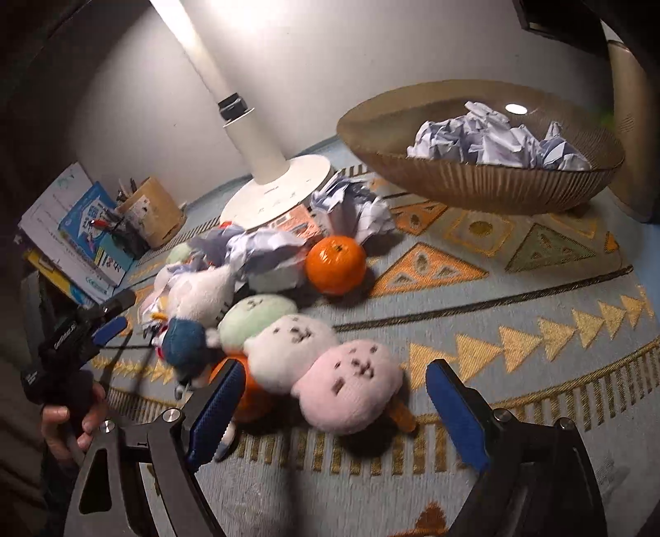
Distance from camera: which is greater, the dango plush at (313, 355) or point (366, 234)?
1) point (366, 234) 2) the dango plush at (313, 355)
1) point (366, 234)
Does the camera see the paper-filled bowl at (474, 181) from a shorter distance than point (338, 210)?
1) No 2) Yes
2) Yes
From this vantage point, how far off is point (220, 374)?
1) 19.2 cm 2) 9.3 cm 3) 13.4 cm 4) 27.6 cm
2) 9.3 cm
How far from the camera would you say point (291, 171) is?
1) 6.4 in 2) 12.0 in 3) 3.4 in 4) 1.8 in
2) 12.0 in
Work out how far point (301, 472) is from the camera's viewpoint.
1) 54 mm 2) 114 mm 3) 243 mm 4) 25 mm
2) 114 mm
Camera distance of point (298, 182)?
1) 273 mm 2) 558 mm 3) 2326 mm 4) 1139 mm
1) 273 mm
